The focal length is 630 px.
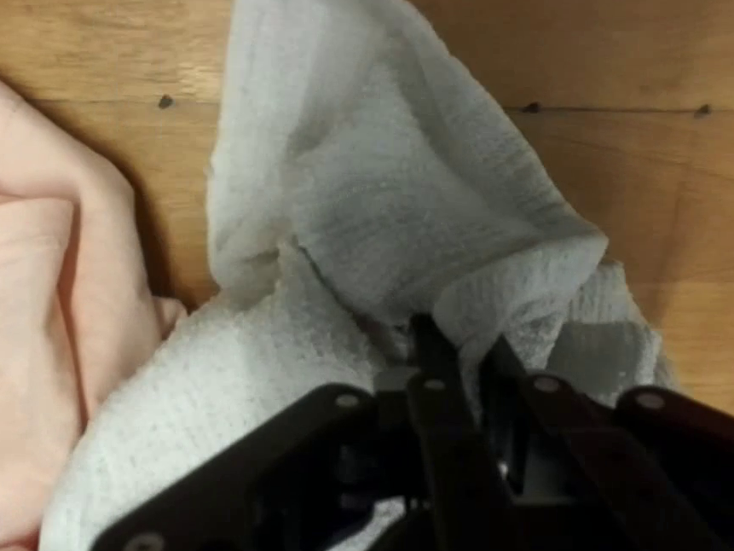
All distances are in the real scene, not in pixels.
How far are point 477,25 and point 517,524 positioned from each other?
0.202 meters

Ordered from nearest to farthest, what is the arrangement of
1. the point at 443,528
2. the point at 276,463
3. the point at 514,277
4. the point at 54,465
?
the point at 443,528 → the point at 276,463 → the point at 514,277 → the point at 54,465

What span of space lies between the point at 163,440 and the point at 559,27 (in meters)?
0.202

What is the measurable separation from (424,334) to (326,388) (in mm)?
41

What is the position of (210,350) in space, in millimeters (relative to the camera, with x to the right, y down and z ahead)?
(-43, 21, 170)

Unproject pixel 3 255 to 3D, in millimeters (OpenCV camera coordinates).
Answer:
(-134, -7, 225)

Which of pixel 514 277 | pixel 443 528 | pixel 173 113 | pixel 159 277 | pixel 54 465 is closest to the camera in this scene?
pixel 443 528

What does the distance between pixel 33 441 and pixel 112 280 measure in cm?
6.5

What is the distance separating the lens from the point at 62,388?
0.224 metres

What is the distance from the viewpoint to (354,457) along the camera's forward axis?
118mm

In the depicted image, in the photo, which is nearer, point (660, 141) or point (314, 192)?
point (314, 192)

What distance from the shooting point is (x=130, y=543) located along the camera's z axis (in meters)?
0.083

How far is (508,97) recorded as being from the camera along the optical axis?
0.818 ft

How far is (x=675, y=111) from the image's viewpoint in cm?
25.5

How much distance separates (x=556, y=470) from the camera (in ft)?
0.359

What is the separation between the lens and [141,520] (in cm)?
8.8

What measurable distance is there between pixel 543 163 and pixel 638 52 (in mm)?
53

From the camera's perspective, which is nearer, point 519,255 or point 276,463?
point 276,463

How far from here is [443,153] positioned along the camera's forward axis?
174 mm

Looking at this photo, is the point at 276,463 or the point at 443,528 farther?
the point at 276,463

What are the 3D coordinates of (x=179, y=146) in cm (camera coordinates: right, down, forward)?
(-7.6, -5.3, 25.1)

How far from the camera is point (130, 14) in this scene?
9.05 inches

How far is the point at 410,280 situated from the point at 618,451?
7.5 cm
